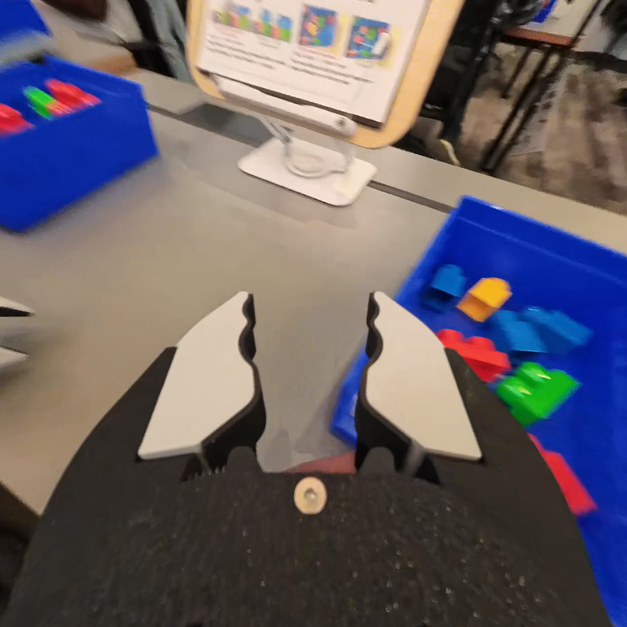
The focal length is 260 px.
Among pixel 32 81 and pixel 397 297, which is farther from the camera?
pixel 32 81

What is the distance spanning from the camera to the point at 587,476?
0.22m

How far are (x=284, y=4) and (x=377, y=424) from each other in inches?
18.69

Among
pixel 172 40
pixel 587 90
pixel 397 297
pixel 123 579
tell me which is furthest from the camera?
pixel 587 90

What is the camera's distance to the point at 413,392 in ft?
0.24

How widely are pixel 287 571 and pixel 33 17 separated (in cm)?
118.3

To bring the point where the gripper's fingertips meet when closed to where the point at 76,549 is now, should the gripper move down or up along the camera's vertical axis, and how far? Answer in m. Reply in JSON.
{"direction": "down", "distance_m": 0.050}

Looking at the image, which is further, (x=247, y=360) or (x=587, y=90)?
(x=587, y=90)

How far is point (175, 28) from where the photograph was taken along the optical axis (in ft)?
3.46

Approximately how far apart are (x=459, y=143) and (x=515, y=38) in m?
0.78

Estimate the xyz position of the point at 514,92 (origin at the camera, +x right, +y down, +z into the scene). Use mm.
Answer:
(2314, -2552, 3034)

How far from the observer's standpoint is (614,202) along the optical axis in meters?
1.84

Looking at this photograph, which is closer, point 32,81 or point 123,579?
point 123,579

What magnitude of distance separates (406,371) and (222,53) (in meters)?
0.49

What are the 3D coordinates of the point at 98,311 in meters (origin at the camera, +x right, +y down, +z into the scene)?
(-0.249, -0.002, 0.304)

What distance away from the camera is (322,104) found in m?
0.34

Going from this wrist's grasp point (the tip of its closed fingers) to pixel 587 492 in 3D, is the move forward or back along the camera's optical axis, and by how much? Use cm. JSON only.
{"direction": "forward", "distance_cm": 6.6}

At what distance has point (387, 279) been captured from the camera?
0.36m

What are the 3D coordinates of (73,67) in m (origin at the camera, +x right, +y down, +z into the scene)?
(-0.407, -0.418, 0.447)

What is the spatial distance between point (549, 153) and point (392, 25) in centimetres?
289.4

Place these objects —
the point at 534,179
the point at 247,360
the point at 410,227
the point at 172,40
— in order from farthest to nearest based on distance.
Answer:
the point at 534,179
the point at 172,40
the point at 410,227
the point at 247,360

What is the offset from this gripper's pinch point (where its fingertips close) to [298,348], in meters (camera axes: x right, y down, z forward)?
(-0.017, 0.049, 0.152)

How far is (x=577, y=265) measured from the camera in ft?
0.94

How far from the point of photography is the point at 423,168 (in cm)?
53.9

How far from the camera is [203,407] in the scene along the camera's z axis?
70mm

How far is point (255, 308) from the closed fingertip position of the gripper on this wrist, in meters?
0.19

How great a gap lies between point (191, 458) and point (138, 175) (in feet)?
1.83
